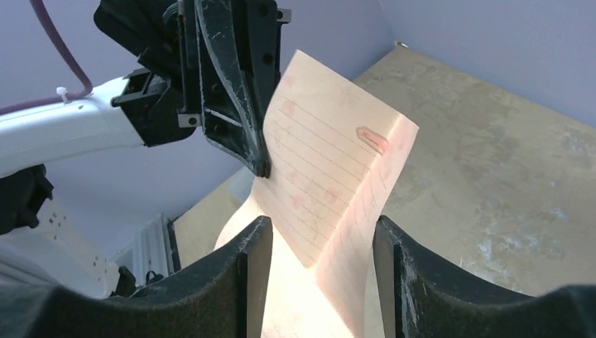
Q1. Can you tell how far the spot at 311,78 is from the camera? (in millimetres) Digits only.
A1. 197

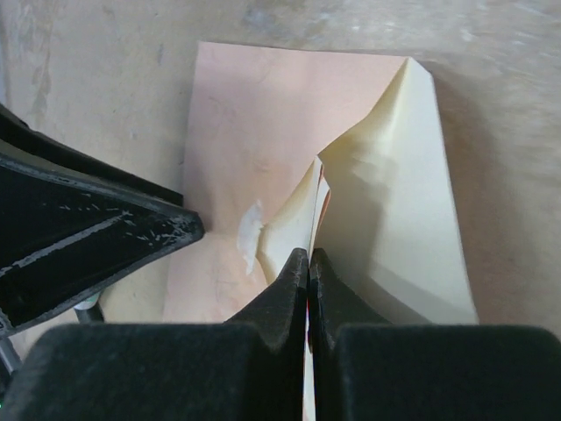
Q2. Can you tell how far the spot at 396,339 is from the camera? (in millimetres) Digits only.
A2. 33

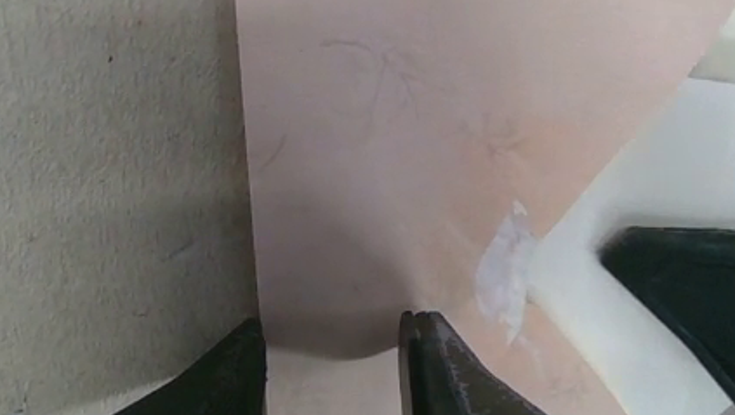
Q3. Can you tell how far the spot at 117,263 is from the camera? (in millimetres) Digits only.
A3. 135

